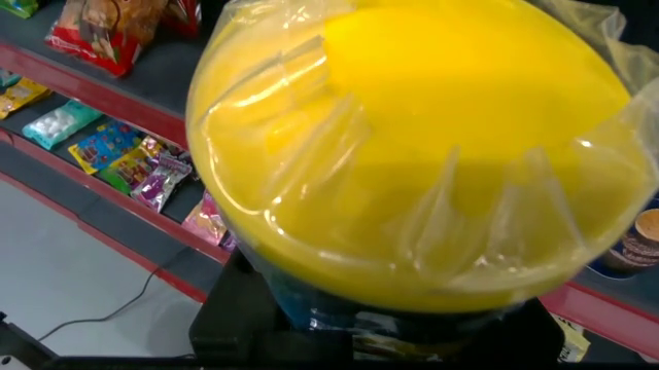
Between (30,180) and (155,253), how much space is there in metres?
0.672

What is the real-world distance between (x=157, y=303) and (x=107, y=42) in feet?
3.306

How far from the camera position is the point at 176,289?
48.64 inches

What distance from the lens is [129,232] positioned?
123.5 cm

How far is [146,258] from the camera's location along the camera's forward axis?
118.5cm

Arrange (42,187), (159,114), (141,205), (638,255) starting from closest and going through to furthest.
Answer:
(638,255)
(159,114)
(141,205)
(42,187)

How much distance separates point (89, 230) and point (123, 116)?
103.8cm

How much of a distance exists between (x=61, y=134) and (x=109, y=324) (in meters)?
0.665

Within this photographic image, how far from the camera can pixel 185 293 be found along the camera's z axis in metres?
1.167

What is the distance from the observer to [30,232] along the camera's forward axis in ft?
4.464

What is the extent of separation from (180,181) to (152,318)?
0.614 metres

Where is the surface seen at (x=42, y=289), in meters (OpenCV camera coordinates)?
(-1.043, 0.373, 1.245)

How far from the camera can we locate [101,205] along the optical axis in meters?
1.302

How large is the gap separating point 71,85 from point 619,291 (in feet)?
2.349

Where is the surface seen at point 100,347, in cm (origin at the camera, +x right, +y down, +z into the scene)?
(-76.4, 54.0, 114.1)

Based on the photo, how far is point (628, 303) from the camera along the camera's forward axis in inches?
11.71

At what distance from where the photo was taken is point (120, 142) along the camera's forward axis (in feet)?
3.126

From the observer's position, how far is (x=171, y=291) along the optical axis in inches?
48.46

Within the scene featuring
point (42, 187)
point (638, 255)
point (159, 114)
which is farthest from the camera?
point (42, 187)

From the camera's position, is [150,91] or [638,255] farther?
[150,91]

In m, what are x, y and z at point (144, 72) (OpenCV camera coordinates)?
(-0.270, -0.170, 0.499)

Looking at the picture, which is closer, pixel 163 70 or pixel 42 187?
pixel 163 70
